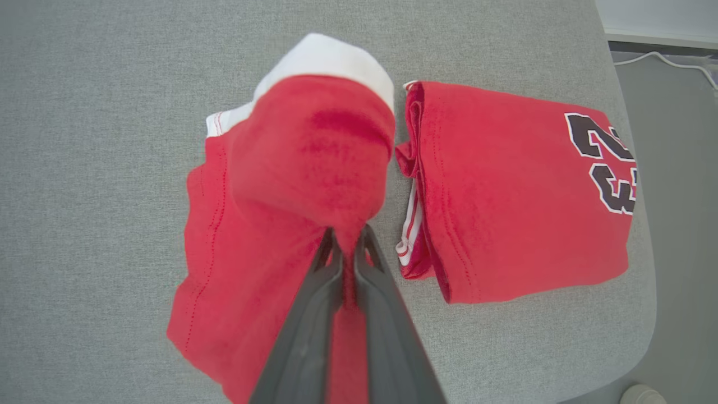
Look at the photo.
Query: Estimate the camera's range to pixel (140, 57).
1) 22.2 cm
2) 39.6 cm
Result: 1
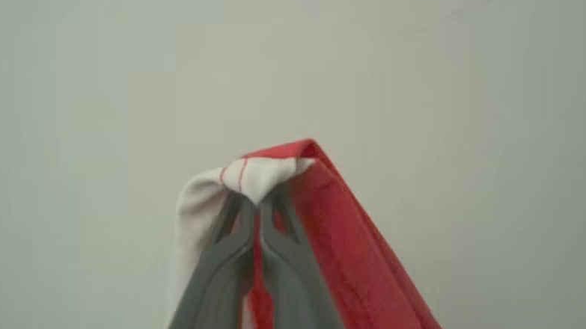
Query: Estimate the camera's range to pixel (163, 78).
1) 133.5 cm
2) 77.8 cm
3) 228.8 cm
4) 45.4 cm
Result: 4
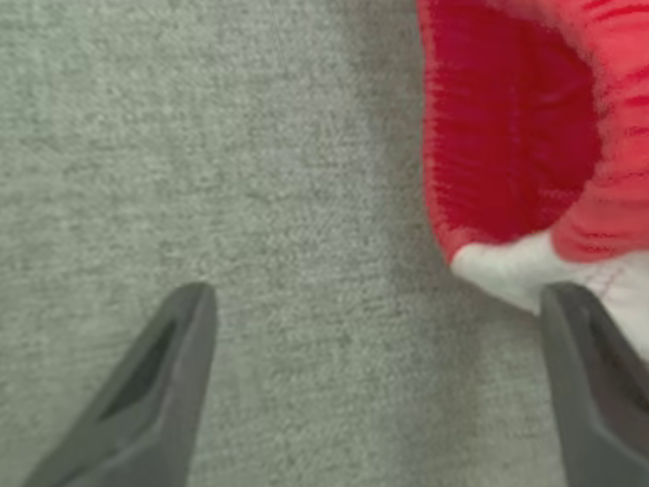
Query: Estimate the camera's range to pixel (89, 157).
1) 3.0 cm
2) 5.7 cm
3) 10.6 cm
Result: 3
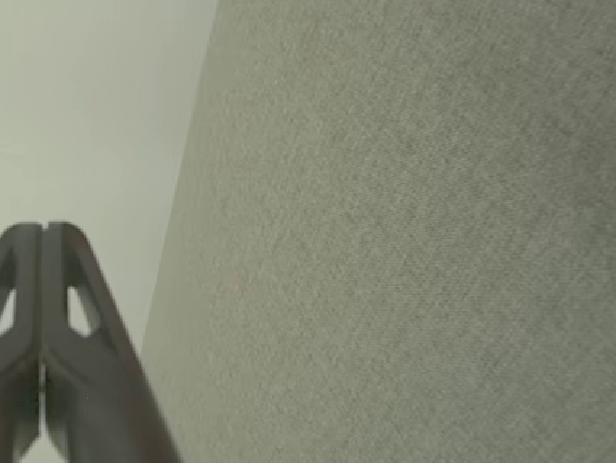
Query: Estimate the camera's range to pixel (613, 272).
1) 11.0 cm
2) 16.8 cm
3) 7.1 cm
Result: 2
